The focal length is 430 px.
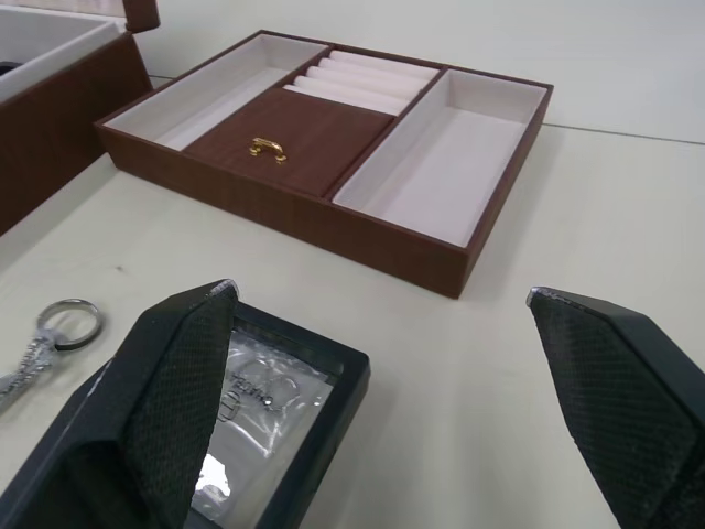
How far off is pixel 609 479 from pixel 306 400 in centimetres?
10.3

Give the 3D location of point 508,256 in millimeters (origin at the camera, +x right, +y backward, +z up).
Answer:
(77, -216, 3)

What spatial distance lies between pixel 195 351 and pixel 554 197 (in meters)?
0.229

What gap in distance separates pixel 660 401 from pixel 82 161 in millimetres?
274

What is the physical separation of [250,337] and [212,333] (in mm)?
90

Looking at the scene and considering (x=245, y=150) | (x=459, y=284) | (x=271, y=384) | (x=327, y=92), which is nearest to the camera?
(x=271, y=384)

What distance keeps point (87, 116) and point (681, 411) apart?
0.280m

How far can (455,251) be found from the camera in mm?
177

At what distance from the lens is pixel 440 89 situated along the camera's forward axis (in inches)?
11.48

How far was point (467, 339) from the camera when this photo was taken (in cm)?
18.1

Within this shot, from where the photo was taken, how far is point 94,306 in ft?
0.626

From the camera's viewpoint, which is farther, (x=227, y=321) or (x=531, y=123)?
(x=531, y=123)

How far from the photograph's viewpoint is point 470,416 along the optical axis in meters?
0.158

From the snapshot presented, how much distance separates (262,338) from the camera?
0.556 feet

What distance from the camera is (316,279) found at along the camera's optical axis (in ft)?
0.682

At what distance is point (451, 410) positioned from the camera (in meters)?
0.160

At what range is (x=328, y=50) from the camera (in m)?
0.320

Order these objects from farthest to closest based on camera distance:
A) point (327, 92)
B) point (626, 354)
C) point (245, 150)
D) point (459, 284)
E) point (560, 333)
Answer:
point (327, 92) > point (245, 150) > point (459, 284) > point (560, 333) > point (626, 354)

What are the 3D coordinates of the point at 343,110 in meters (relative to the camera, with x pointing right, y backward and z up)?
(-0.007, -0.262, 0.092)

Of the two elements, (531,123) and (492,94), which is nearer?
(531,123)

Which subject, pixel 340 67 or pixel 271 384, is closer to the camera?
pixel 271 384

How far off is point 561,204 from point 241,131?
0.610ft

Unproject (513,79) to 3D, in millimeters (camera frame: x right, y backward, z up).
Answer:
(106, -283, 120)
